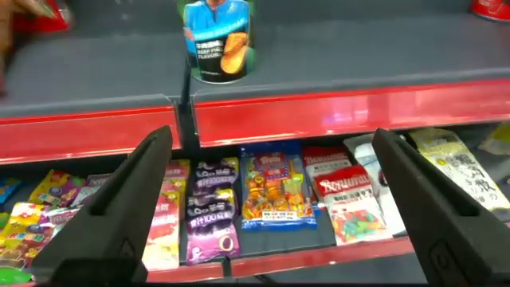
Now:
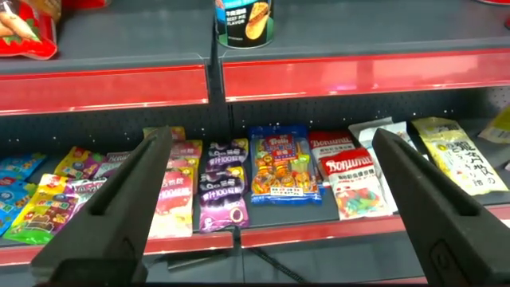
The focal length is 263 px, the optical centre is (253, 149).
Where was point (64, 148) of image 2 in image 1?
[40, 171]
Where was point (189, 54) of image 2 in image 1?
[155, 93]
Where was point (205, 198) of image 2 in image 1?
[193, 224]
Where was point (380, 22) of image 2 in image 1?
[376, 46]
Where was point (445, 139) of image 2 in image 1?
[443, 152]
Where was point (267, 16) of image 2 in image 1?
[245, 46]
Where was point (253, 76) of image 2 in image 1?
[232, 116]
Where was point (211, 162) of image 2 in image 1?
[199, 183]
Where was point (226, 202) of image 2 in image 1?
[215, 229]
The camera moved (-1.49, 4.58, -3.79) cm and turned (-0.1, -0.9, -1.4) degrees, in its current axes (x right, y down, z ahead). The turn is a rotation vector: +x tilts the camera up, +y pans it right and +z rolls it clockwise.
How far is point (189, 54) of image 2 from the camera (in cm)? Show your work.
Match in image 1: (155, 93)
Lens distortion: small
Without the rotation = (155, 93) rotated by (0.1, 0.9, 1.4) degrees = (161, 91)
Parallax in y = 91 - 54 = 37 px
Pixels from centre = 91 - 149 = -58 px
Depth = (focal length * move down - pixels from centre * move ahead) / parallax = (263 * 4.58 - (-58) * (-3.79)) / 37 = (1204.54 - 219.82) / 37 = 984.72 / 37 = 26.6 cm
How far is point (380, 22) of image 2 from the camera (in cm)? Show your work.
Match in image 1: (376, 46)
Lens distortion: small
Without the rotation = (376, 46) rotated by (0.1, 0.9, 1.4) degrees = (384, 48)
Parallax in y = 48 - 22 = 26 px
Pixels from centre = 48 - 149 = -101 px
Depth = (focal length * move down - pixels from centre * move ahead) / parallax = (263 * 4.58 - (-101) * (-3.79)) / 26 = (1204.54 - 382.79) / 26 = 821.75 / 26 = 31.6 cm
